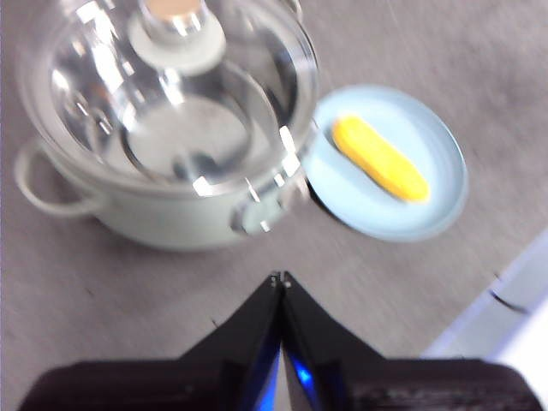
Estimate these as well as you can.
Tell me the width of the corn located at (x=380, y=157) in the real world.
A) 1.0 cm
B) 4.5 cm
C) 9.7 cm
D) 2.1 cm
B)
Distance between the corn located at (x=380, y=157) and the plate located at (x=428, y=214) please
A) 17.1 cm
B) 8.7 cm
B)
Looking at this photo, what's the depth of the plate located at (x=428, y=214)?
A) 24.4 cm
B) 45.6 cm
B)
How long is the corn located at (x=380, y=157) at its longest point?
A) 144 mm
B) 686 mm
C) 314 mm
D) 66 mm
A)
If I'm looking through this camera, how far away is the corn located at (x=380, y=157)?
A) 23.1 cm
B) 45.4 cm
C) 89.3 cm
B)
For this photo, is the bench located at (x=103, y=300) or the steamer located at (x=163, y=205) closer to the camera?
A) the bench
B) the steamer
B)
